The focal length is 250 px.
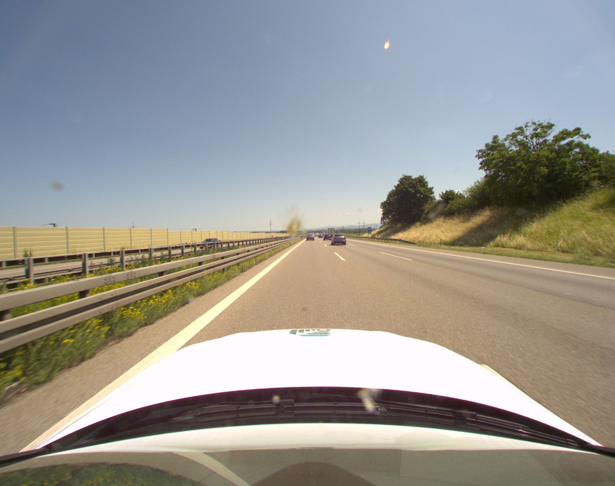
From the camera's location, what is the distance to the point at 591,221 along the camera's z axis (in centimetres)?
1725

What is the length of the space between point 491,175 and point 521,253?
546 inches

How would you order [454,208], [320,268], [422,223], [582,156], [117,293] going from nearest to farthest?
[117,293] < [320,268] < [582,156] < [454,208] < [422,223]

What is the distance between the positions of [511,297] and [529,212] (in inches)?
1000

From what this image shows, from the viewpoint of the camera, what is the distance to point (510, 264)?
37.9 feet

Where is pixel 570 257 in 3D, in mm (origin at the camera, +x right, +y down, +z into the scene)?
(13275, 714, 12841)

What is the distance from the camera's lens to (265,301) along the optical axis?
19.0 ft

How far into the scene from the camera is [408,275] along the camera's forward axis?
9.14m

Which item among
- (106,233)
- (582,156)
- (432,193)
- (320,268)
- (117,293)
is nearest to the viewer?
(117,293)

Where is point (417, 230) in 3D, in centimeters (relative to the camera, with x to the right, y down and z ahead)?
(1986, -224, 4567)

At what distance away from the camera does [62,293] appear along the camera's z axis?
3.41 metres

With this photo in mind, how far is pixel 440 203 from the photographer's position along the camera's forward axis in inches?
1856

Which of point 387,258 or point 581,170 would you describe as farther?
point 581,170

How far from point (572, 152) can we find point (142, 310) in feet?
116

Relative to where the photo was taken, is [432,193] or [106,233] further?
[432,193]

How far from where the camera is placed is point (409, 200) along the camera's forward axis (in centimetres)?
5408

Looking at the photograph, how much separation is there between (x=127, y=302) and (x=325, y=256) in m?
13.2

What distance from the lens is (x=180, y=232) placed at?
53.6 meters

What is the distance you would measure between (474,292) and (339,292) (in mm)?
3366

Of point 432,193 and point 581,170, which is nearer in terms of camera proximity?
point 581,170

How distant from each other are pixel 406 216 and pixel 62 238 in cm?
5478

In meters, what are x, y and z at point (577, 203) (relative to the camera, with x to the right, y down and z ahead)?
(22.73, -3.31, 21.23)

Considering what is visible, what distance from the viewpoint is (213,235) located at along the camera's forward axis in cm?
7137
